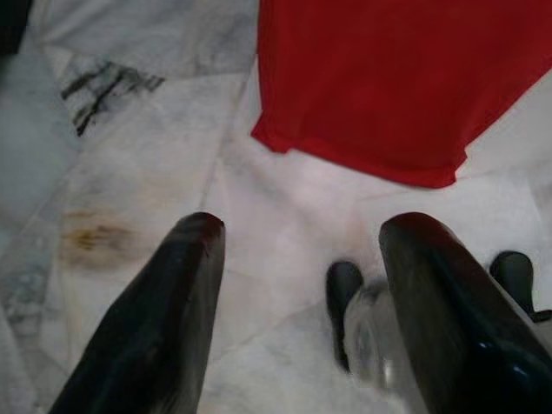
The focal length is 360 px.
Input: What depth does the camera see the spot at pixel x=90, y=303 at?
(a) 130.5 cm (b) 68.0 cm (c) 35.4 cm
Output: b
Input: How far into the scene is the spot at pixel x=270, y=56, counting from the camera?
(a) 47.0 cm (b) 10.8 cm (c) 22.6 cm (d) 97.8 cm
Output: a
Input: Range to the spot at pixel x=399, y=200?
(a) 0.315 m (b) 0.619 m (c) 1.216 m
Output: b
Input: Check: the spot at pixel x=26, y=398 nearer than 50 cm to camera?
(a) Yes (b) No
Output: b
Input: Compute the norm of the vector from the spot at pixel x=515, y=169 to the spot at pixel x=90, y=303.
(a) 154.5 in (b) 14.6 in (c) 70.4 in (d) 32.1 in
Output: d
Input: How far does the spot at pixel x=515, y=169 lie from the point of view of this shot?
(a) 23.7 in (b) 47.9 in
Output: a
